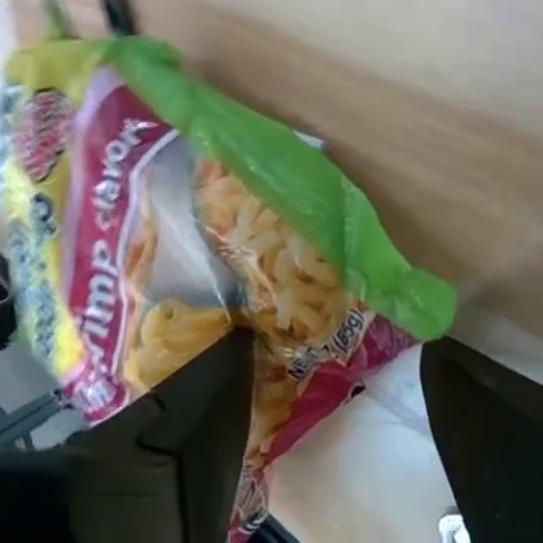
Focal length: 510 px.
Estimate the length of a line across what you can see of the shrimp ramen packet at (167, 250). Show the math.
True span ≈ 11.2 cm
Edge pixels: (2, 90), (333, 411)
Span in the image = √((333 − 2)² + (411 − 90)²) = 461 px
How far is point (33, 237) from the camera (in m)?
0.12
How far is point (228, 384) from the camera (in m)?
0.08
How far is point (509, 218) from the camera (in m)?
0.09
